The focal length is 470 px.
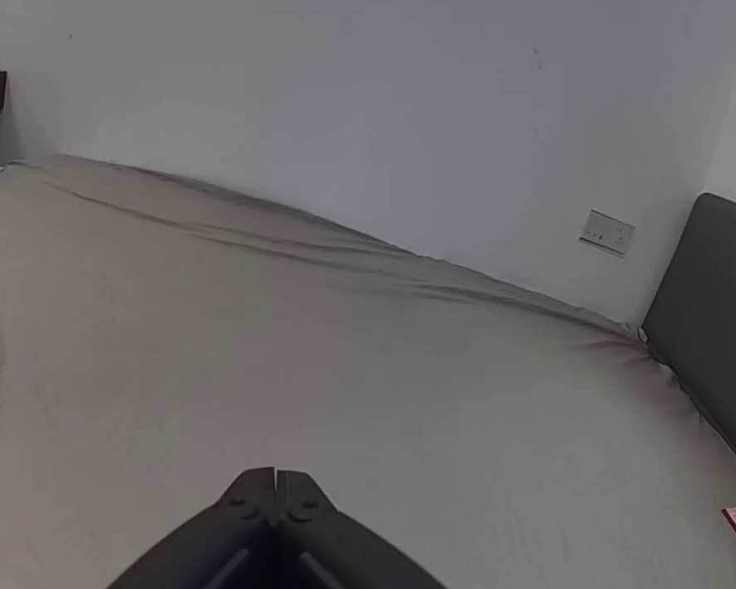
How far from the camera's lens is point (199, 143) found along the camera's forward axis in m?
1.273

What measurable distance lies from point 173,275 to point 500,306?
2.637 ft

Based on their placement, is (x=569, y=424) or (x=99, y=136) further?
(x=99, y=136)

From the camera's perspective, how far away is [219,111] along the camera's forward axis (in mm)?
1238

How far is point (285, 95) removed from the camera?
1.224 meters

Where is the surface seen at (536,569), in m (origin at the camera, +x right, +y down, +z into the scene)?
(0.206, 0.310, 0.474)

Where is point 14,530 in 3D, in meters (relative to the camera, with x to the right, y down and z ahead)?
(-0.289, 0.210, 0.294)

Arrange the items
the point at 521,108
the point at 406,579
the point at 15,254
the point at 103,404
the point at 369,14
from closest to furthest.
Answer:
the point at 406,579
the point at 103,404
the point at 15,254
the point at 369,14
the point at 521,108

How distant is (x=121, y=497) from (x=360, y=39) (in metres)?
1.201

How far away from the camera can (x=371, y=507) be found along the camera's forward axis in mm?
488

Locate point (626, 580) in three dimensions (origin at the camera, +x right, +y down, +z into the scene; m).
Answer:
(0.346, 0.355, 0.487)

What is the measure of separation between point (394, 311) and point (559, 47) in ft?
2.917

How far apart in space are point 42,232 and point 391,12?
3.367ft

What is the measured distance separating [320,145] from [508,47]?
0.598 metres

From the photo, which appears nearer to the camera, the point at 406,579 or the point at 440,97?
the point at 406,579

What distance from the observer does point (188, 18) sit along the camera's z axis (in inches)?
44.44

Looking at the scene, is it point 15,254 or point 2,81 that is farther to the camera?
point 2,81

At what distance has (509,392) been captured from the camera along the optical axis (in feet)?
2.705

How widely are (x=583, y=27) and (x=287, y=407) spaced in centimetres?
126.9

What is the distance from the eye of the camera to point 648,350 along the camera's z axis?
1.338m

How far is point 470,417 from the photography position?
71.7 cm

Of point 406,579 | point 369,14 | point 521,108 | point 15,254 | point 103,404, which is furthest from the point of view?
point 521,108

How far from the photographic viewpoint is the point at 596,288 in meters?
1.434
